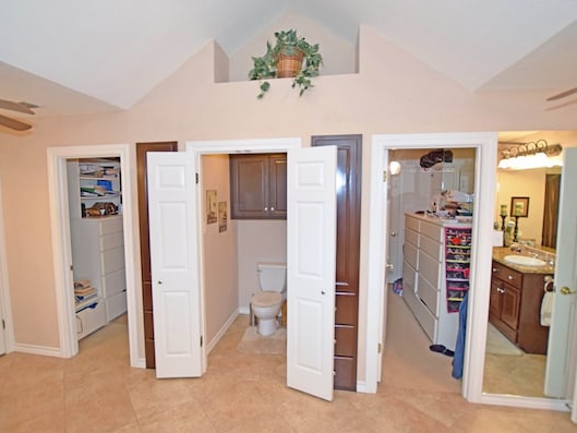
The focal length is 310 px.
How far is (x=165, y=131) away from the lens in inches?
109

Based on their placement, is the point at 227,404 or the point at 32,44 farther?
the point at 227,404

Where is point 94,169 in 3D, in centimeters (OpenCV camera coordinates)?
(-275, -66, 423)

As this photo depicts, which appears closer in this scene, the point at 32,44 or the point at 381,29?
the point at 32,44

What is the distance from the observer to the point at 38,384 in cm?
269

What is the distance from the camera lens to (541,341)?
3215 millimetres

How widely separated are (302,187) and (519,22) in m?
1.56

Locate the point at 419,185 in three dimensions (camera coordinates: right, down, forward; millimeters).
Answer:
(2232, -525, 5458)

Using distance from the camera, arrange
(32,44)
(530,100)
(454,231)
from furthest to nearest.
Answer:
1. (454,231)
2. (530,100)
3. (32,44)

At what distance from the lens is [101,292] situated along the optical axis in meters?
3.87

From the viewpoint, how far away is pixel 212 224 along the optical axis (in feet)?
11.3

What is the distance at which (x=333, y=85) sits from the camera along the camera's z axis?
2568 mm

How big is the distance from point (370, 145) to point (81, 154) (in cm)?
268

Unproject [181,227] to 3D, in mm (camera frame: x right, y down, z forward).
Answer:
(-942, 95, 2670)

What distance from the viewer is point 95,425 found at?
2.24m

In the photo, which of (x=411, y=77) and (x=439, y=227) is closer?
(x=411, y=77)

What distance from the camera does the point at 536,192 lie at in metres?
3.49

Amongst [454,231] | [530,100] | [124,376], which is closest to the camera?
[530,100]

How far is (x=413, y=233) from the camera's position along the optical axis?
15.2ft

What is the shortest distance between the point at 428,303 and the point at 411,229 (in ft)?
4.18

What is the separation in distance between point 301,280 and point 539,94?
2.25 meters

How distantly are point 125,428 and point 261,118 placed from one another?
2.62 m

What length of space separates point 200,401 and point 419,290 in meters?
3.06
